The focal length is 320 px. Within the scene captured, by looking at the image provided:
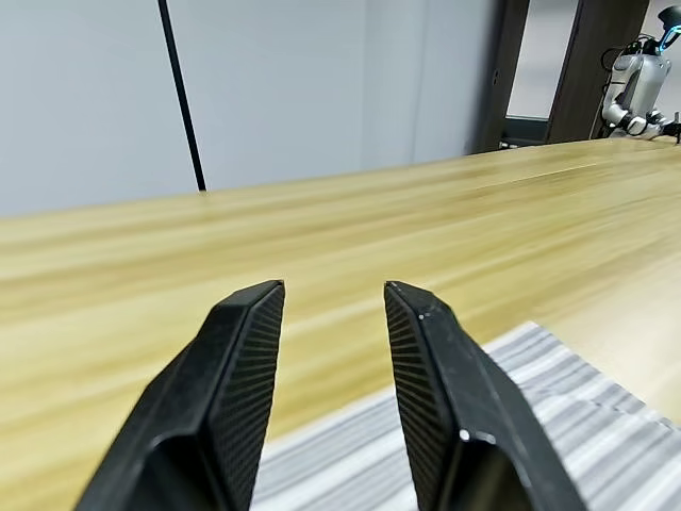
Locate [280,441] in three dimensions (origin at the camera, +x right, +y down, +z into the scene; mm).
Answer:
(-42, 114, 218)

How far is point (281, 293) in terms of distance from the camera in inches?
3.70

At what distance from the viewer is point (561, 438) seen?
8.73 inches

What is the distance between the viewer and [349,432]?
22.3cm

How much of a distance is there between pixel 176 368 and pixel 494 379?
0.06 meters

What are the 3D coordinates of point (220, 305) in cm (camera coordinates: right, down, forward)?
(-2.8, 0.7, 7.4)

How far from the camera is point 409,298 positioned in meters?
0.08

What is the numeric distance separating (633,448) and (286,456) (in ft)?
0.76

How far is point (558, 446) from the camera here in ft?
0.71

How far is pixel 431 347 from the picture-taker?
0.206ft

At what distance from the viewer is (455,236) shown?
0.52 m

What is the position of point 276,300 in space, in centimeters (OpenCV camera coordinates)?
(-1.8, 0.8, 8.8)

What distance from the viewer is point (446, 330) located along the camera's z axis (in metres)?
0.07

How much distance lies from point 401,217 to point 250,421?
0.56 meters

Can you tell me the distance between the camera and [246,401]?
2.55 inches

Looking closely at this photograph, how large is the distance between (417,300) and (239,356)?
0.04 metres
